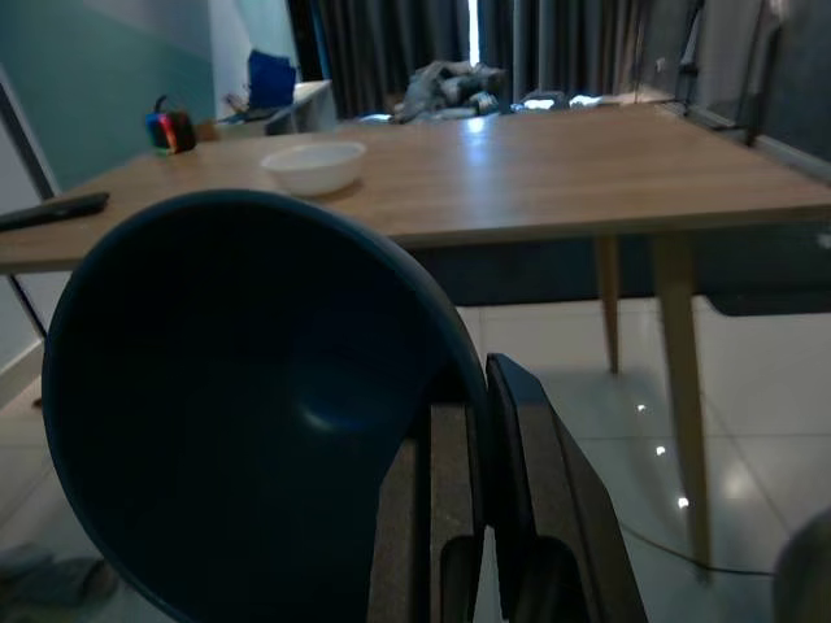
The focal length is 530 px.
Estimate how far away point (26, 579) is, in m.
1.031
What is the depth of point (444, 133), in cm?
99.1
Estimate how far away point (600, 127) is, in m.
0.912
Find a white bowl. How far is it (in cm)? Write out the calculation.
Position in the image: (301, 175)
Edges: (274, 175), (362, 161)
Size in pixels = √((362 - 274)² + (175 - 161)²) = 89 px
Actual size ≈ 12.6 cm
Distance = focal length · actual size / size in pixels = 530 · 12.6 / 89 = 75.0 cm
